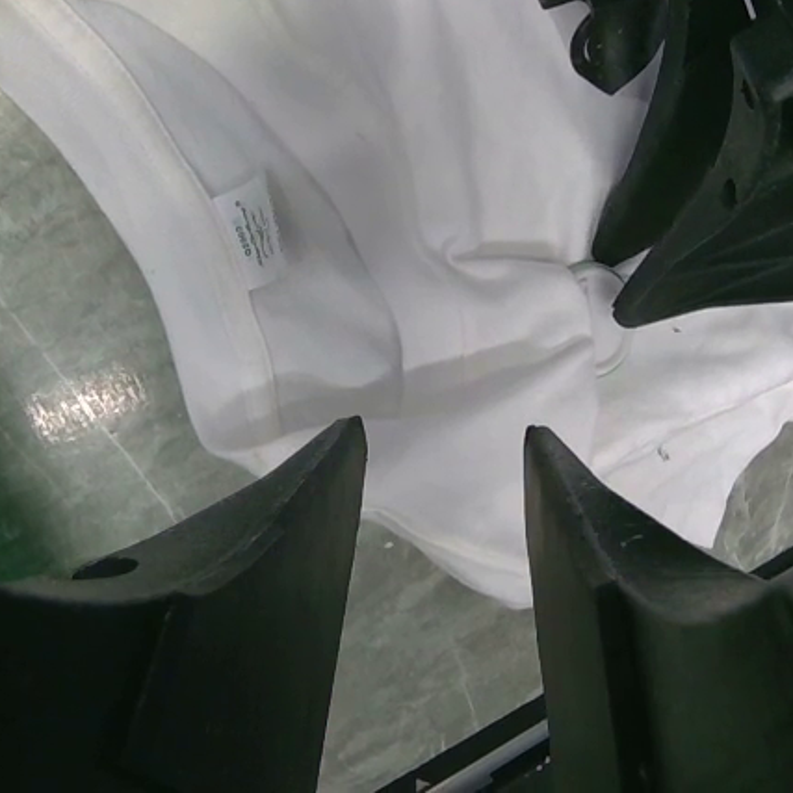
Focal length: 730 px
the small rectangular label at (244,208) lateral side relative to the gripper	Left
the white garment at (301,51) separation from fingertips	13.2 cm
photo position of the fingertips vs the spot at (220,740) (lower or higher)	Higher
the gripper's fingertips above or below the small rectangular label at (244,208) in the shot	Below
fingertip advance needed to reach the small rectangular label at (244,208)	9.3 cm
